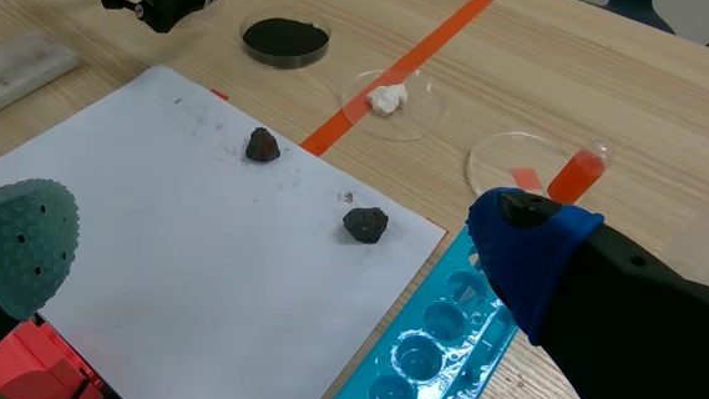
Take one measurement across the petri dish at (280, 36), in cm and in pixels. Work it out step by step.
Actual size ≈ 8.8 cm
Edge pixels: (241, 37), (330, 37)
Size in the image = 330 - 241 = 89 px
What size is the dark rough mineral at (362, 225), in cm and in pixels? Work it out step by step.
Actual size ≈ 2.6 cm
Edge pixels: (353, 236), (379, 209)
Size in the image = sqrt((379 - 353)^2 + (236 - 209)^2) = 37 px
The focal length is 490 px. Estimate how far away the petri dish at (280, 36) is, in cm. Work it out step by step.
Depth = focal length * actual size / size in the image = 490 * 8.8 / 89 = 48.4 cm
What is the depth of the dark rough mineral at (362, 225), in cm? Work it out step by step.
Depth = focal length * actual size / size in the image = 490 * 2.6 / 37 = 34.4 cm
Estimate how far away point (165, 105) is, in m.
0.421
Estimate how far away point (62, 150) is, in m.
0.385
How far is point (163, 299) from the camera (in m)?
0.308
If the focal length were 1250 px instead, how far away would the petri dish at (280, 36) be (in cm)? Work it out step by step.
Depth = focal length * actual size / size in the image = 1250 * 8.8 / 89 = 123.6 cm
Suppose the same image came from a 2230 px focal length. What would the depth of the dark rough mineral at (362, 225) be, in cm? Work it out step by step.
Depth = focal length * actual size / size in the image = 2230 * 2.6 / 37 = 156.7 cm
